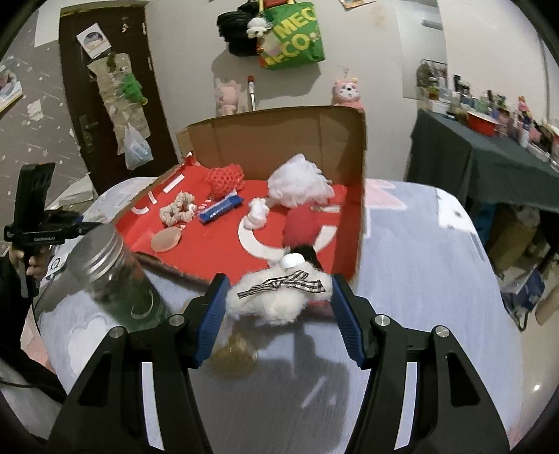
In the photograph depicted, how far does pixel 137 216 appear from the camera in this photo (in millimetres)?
322

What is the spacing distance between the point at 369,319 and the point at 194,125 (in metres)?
0.46

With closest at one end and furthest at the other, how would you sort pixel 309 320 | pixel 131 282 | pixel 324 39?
pixel 131 282
pixel 309 320
pixel 324 39

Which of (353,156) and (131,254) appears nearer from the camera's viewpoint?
(131,254)

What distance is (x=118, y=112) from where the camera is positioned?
3.301ft

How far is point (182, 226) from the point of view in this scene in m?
0.34

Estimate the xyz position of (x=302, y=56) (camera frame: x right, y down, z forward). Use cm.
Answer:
(12.0, -81.8, 81.9)

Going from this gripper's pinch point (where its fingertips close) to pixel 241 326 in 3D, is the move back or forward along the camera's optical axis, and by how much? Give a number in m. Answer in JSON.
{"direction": "forward", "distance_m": 0.059}

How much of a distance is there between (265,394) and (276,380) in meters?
0.02

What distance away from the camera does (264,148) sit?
37.9 cm

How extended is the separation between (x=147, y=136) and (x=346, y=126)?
5.169 feet

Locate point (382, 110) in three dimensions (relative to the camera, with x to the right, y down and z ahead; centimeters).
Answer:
(59.5, -64.0, 100.6)

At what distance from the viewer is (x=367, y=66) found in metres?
0.87

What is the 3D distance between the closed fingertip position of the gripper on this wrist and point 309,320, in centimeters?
8.2

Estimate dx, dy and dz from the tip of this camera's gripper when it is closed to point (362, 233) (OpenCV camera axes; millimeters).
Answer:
(66, -28, 33)

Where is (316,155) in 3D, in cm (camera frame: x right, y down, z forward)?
(6.5, -11.6, 35.1)

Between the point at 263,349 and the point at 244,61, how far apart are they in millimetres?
1437

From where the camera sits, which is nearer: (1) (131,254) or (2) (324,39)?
(1) (131,254)

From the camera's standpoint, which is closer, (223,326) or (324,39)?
(223,326)

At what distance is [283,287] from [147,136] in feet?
5.61

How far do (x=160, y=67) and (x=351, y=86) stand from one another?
1.43 meters

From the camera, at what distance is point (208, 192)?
1.382ft

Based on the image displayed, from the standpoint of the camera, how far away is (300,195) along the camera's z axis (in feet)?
0.95

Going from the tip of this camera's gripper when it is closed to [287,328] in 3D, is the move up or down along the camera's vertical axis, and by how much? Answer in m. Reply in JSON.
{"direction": "down", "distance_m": 0.060}

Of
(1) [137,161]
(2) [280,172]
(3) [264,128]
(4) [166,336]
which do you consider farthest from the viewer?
(1) [137,161]

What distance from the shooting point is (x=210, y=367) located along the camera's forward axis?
15.6 centimetres

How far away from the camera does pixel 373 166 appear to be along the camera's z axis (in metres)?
1.24
